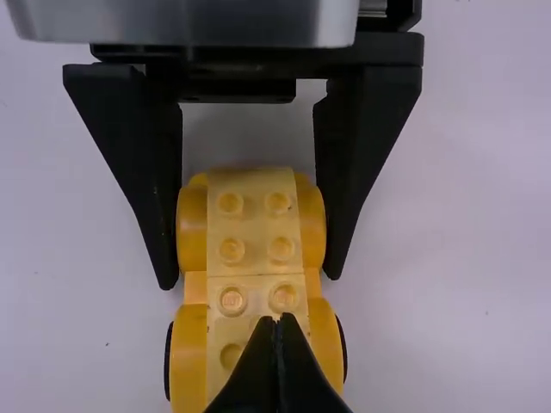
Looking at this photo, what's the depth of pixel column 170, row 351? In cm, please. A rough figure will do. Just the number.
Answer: 10
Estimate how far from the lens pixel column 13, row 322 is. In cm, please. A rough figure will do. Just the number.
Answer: 13
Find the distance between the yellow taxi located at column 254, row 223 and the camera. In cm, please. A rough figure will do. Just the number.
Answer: 11
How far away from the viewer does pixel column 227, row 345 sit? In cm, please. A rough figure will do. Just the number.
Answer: 10
